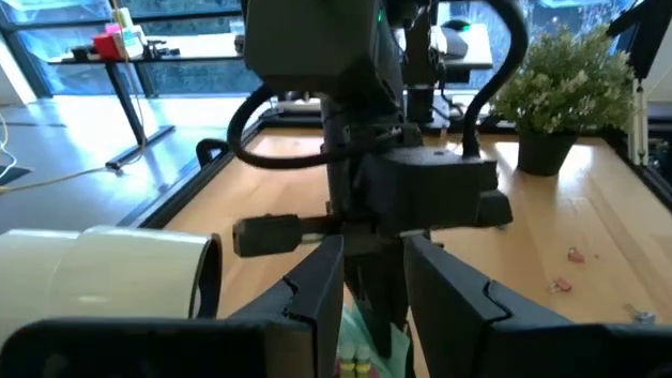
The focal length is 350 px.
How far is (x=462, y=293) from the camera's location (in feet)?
0.22

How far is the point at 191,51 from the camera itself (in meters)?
2.06

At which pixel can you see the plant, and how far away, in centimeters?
(560, 88), 45.1 centimeters

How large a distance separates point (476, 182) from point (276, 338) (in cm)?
14.7

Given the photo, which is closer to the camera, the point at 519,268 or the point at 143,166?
the point at 519,268

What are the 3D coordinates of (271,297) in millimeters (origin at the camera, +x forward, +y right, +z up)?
(67, -12, -21)

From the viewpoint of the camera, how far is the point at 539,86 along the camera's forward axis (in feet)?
1.53

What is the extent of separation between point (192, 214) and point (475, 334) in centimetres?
54.3

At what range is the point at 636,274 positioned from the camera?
1.253 ft

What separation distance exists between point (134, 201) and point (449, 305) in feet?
8.06

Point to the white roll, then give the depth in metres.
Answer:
[109, 269], 0.239 metres

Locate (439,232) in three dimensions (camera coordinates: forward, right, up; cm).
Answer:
(46.6, 13.9, -5.9)

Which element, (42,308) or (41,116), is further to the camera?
(41,116)

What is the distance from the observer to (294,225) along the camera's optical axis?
18.8cm

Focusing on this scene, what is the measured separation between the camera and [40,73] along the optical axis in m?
3.86

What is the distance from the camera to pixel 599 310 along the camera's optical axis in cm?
34.9

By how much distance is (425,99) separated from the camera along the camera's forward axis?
716 mm

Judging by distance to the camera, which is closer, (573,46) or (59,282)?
(59,282)

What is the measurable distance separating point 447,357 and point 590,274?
1.364 ft
